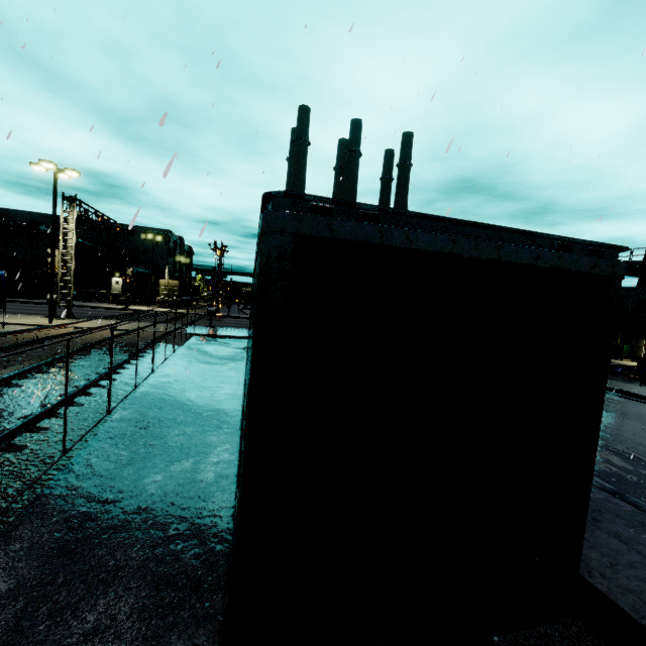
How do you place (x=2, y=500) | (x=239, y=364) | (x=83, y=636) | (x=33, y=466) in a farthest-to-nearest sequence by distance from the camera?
(x=239, y=364), (x=33, y=466), (x=2, y=500), (x=83, y=636)

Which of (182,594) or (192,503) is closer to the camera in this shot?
(182,594)

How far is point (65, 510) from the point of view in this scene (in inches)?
186

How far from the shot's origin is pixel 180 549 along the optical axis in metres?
4.32

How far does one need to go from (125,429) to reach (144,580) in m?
4.31

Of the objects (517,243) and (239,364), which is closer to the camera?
(517,243)

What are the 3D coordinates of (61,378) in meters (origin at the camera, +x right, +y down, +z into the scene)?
(-7.92, 1.66, 9.77)

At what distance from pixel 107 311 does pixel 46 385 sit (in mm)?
32259

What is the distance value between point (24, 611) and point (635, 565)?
23.4 ft

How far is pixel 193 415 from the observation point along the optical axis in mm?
8969

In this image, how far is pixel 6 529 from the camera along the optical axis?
13.5 ft

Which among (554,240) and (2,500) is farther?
(2,500)

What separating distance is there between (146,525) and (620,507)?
763 centimetres

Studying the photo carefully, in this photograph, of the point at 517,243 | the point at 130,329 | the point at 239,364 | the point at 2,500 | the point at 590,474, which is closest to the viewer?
the point at 517,243

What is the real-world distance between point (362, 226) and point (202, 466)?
6.24 meters

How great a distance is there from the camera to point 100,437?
677 centimetres

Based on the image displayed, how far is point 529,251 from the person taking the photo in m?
2.15

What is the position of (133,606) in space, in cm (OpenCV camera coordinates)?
(-205, 307, 351)

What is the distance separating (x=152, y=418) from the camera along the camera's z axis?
8.16m

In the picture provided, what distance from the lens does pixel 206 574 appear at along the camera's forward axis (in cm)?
397

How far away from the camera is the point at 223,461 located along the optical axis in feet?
21.9

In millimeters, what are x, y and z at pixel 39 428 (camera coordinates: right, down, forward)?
(-5523, 2058, 6301)

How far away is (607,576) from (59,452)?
837 centimetres
